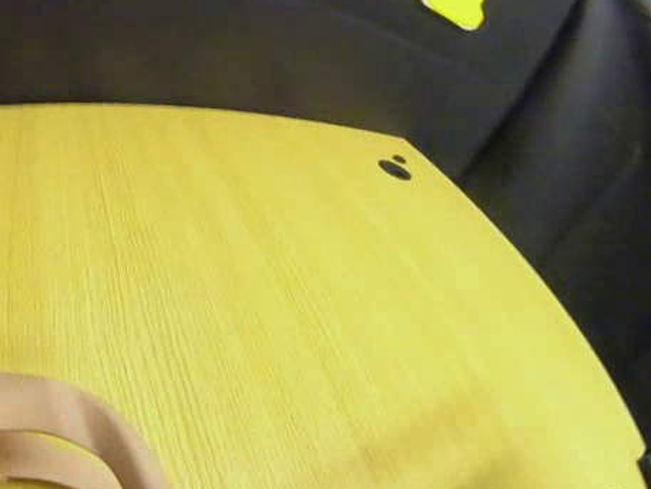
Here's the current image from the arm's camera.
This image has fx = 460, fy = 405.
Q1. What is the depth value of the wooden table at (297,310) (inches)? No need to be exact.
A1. 15 inches.

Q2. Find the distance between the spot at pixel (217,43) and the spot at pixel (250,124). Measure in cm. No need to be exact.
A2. 15 centimetres.

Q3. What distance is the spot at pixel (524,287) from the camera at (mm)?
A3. 620 millimetres.

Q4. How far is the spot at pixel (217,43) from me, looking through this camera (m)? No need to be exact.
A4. 0.50 metres.

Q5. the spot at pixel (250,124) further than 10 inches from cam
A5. Yes.

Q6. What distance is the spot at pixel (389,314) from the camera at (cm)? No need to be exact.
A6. 43 centimetres.

